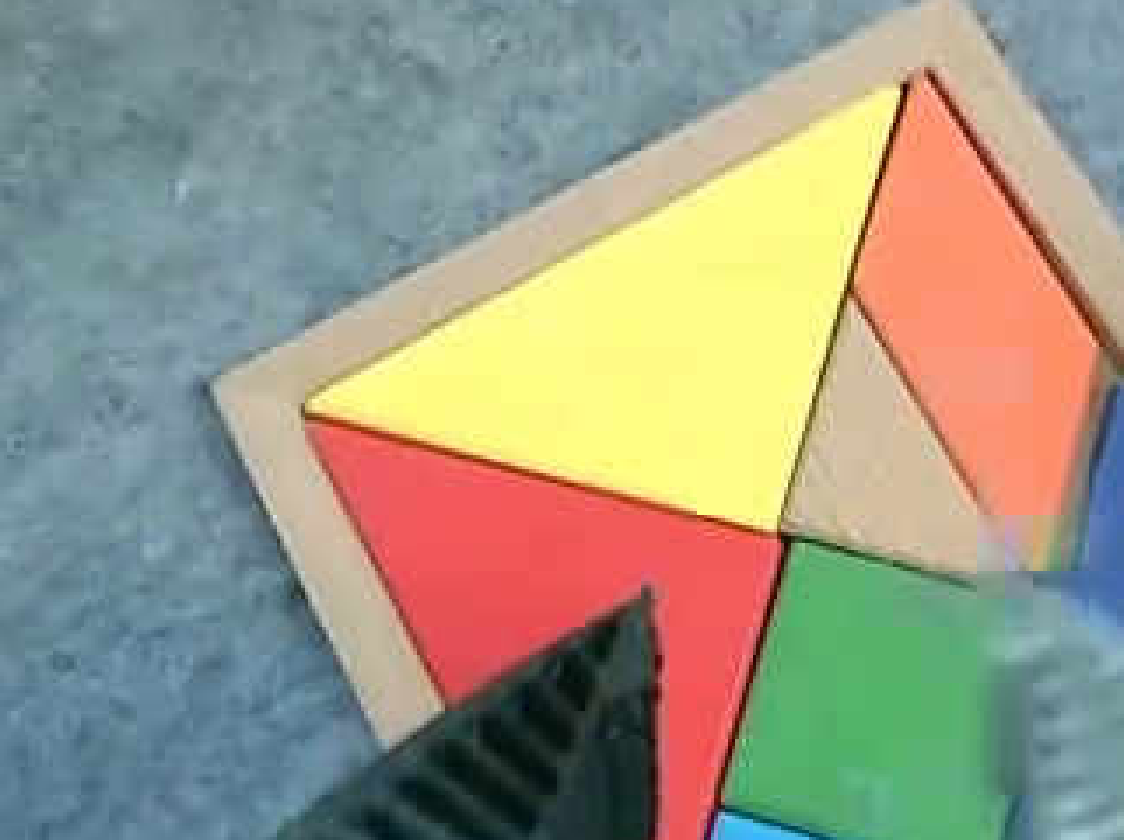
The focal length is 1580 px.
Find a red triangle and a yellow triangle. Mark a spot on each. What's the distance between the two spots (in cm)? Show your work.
Red triangle: at (498, 558), depth ≈ 20.9 cm
Yellow triangle: at (649, 369), depth ≈ 21.5 cm
Gap in the image plane ≈ 3.2 cm
Depth gap = 21.5 - 20.9 = 0.6 cm
Total distance = √(gap in the image plane² + depth gap²) = √(3.2² + 0.6²) = 3.3 cm
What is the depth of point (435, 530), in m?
0.211
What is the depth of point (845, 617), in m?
0.203
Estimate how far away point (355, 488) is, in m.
0.214
